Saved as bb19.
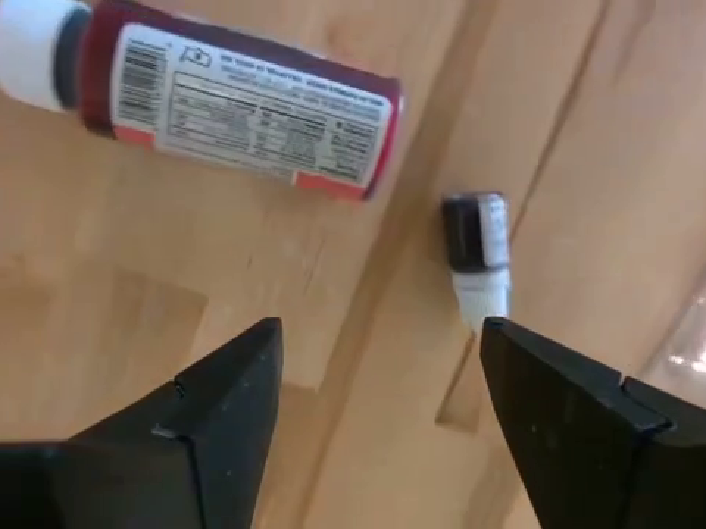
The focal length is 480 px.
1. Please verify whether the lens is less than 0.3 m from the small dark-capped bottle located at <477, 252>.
Yes
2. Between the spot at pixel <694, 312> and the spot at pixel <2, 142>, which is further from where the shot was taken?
The spot at pixel <694, 312>
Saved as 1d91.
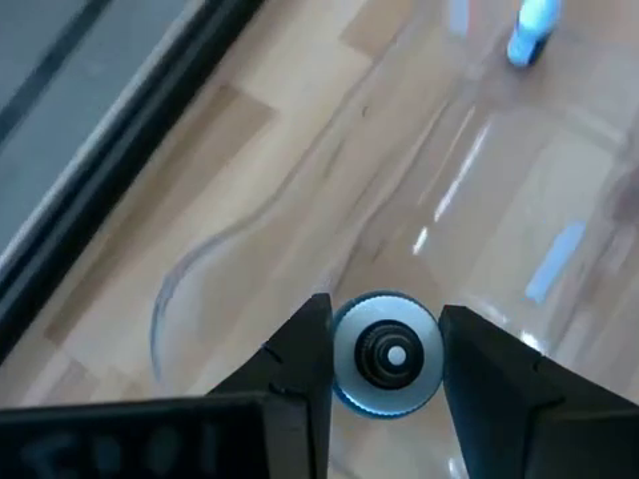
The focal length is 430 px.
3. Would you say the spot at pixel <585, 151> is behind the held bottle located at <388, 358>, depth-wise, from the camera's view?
Yes
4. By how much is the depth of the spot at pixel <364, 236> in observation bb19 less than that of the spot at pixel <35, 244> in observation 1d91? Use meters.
0.084 m
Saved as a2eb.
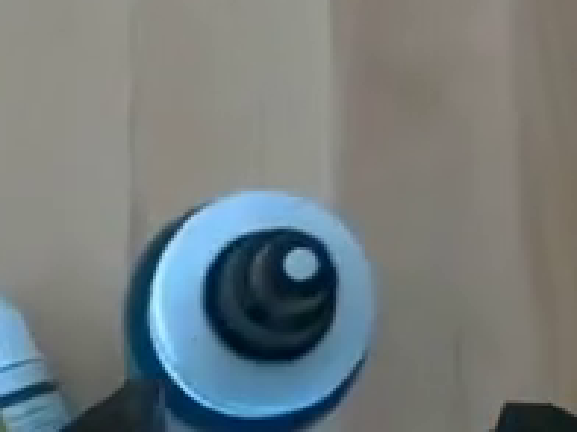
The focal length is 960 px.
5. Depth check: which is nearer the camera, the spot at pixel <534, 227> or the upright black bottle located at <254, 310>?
The upright black bottle located at <254, 310>
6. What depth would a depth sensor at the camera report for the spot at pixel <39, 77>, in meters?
0.212 m
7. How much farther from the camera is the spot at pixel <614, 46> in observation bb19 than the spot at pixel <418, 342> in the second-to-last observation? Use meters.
0.066 m
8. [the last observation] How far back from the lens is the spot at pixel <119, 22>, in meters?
0.218 m
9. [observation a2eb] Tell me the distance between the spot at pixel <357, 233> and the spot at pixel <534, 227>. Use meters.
0.042 m
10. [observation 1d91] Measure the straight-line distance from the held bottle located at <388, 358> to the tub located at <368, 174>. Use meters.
0.149 m
